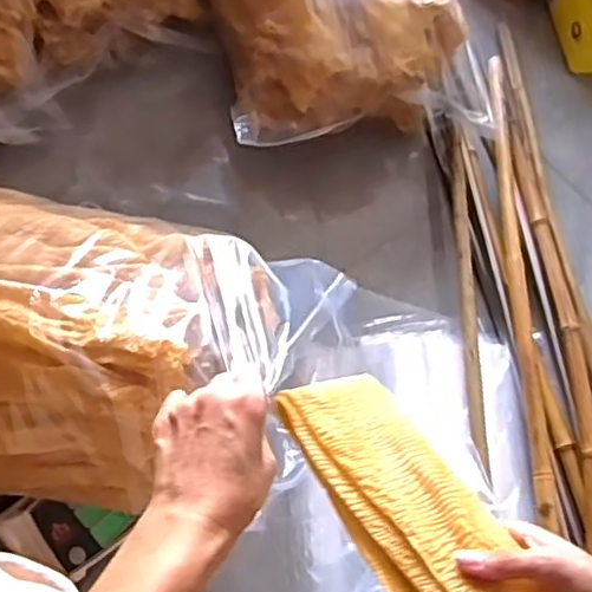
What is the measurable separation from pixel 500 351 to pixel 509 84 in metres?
0.443

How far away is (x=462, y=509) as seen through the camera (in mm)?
508

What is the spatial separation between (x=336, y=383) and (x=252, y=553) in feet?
1.103

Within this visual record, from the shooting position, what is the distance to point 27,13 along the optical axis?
99.1 cm

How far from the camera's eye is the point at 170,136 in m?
1.199

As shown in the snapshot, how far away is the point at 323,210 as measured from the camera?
110.5 centimetres

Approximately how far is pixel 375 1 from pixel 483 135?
0.807 ft

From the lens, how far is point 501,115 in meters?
1.117

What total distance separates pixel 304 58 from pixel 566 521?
2.177ft

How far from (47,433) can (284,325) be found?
0.675ft

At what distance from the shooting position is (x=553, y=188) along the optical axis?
3.666 feet

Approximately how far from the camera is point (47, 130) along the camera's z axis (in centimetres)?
102.4

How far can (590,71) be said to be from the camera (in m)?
1.250

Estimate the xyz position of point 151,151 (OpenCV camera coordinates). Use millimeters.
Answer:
(-247, -238, 1210)

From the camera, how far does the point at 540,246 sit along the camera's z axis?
1.029 meters

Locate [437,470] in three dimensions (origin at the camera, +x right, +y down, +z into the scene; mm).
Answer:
(101, 130, 535)

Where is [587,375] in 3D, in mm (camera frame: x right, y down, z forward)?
(358, 103, 946)
